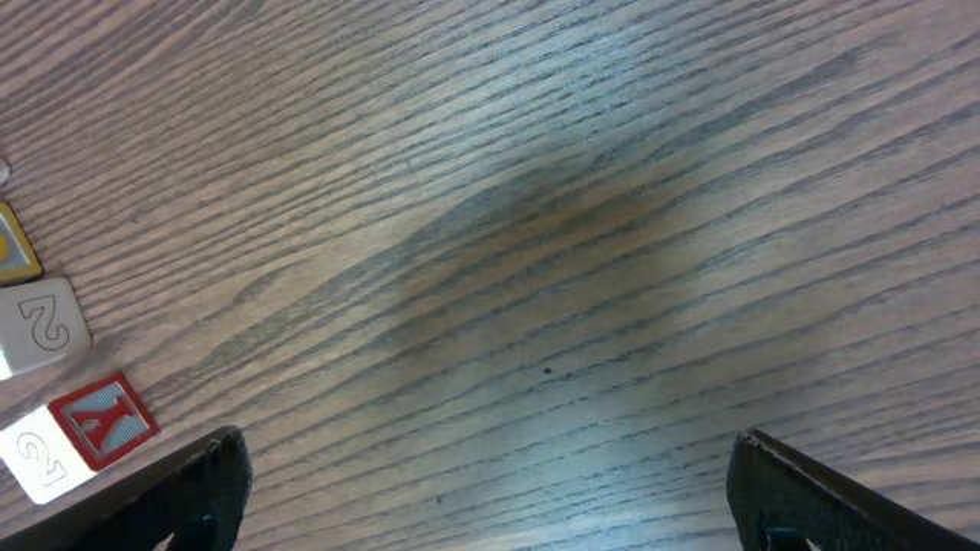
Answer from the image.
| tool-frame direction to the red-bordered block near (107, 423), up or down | down |
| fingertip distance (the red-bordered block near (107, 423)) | 16.6 cm |
